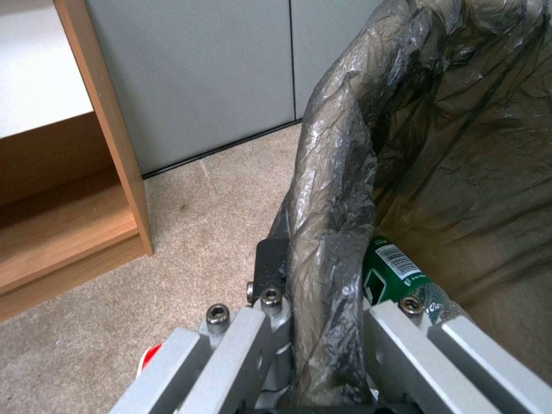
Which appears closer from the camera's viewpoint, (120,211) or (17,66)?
(17,66)

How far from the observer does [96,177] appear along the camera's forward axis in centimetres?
76.8

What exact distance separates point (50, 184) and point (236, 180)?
494 mm

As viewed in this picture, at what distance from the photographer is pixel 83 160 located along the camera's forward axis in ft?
2.494

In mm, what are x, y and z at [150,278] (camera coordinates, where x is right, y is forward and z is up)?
(-263, 593, -107)

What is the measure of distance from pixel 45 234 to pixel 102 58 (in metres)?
0.336

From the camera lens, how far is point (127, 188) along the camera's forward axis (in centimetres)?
56.1

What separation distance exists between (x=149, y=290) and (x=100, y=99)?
0.286 metres

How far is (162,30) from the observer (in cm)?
71.2

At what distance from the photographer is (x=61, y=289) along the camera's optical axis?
0.594m

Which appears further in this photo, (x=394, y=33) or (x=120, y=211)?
(x=120, y=211)

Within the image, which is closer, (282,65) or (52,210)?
(52,210)

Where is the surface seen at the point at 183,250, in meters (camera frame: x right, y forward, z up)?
(-0.205, 0.634, -0.069)

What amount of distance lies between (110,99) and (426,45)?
2.166ft

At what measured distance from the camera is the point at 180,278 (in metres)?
0.581

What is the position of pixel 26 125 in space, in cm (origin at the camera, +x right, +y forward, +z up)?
(-39.4, 44.0, 10.2)

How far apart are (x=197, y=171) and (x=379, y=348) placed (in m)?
0.824

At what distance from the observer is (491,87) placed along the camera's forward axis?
171 millimetres

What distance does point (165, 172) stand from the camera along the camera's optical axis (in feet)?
2.833

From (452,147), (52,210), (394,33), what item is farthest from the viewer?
(52,210)

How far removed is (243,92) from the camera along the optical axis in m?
0.867

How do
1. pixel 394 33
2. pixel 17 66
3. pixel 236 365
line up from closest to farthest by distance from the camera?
pixel 236 365
pixel 394 33
pixel 17 66

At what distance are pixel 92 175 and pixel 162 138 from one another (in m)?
0.202
